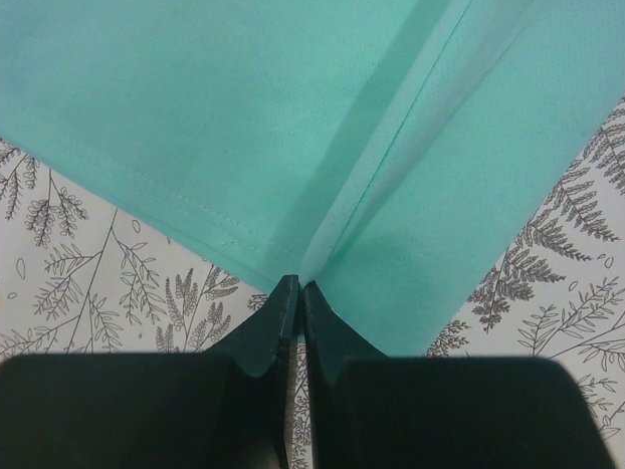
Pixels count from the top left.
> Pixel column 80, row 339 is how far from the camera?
Approximately 205 mm.
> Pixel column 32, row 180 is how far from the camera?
Approximately 182 mm.
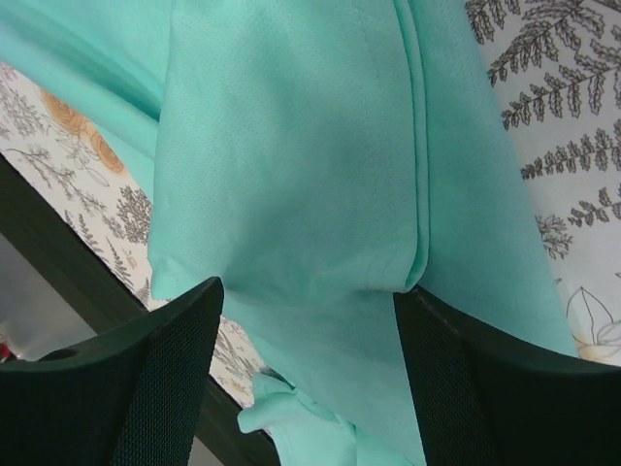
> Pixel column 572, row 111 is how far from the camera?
Approximately 109 mm.
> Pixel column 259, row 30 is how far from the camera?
Approximately 125 mm.
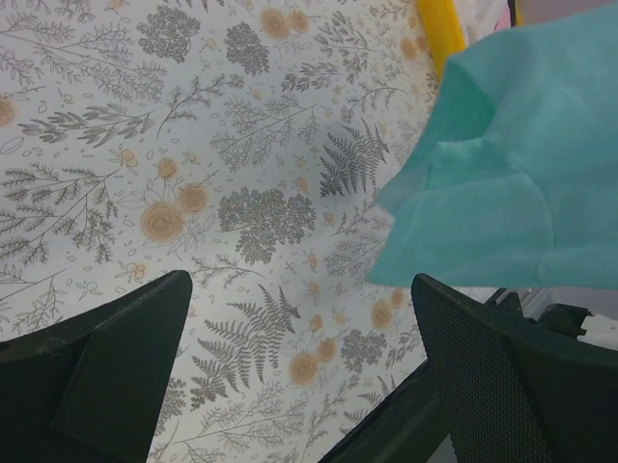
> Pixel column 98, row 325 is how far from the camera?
Approximately 89 mm.
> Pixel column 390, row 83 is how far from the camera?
Approximately 587 mm.
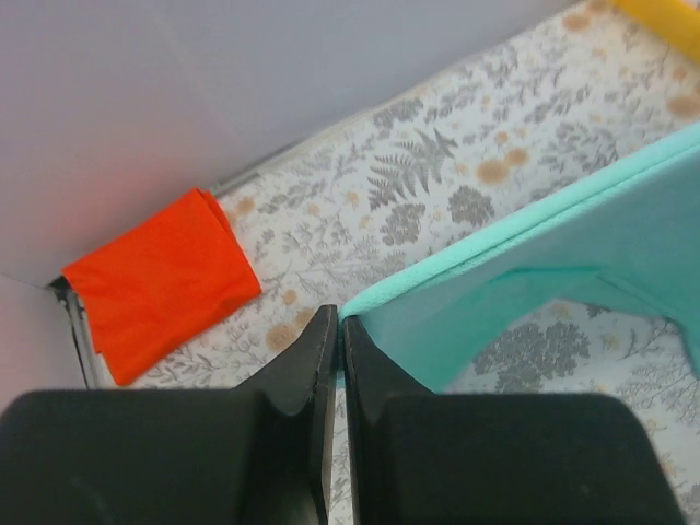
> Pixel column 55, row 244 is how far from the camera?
Approximately 600 mm.
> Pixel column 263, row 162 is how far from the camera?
Approximately 658 mm.
